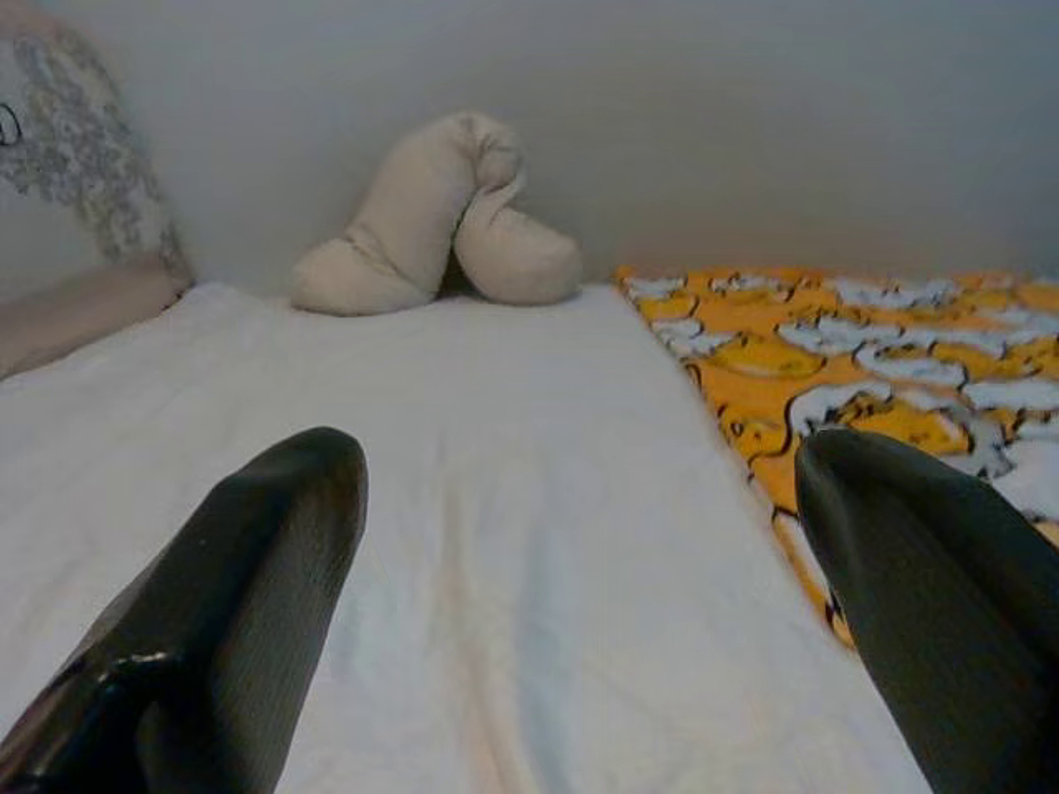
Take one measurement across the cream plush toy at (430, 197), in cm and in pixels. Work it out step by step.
Physical size ≈ 25.3 cm
Endpoints: (426, 126), (436, 291)
Size in the image = √((436 - 426)² + (291 - 126)²) = 165 px
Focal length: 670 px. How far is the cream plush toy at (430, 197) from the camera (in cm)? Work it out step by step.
Distance from the camera = focal length × physical size / size in the image = 670 × 25.3 / 165 = 102.7 cm
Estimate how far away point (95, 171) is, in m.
1.018
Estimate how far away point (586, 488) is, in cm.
50.7
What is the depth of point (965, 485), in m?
0.076
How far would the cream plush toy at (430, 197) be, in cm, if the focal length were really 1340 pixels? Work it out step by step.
Distance from the camera = focal length × physical size / size in the image = 1340 × 25.3 / 165 = 205.5 cm
